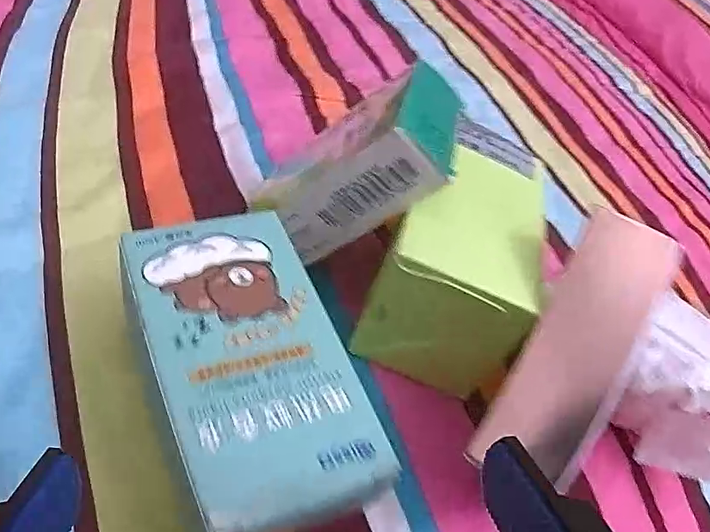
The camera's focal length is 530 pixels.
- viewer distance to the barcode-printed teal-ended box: 149mm
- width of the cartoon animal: 30mm
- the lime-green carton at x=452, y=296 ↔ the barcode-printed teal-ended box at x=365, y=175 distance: 43mm
